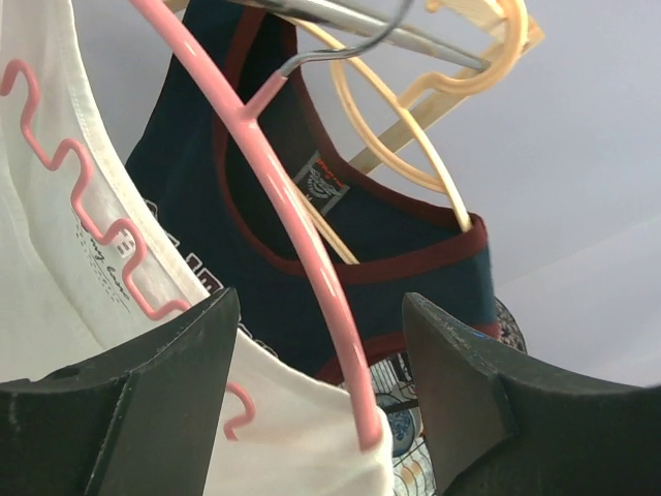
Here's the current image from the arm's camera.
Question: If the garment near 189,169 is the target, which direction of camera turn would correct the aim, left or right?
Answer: left

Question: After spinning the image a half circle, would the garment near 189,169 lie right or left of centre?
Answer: right

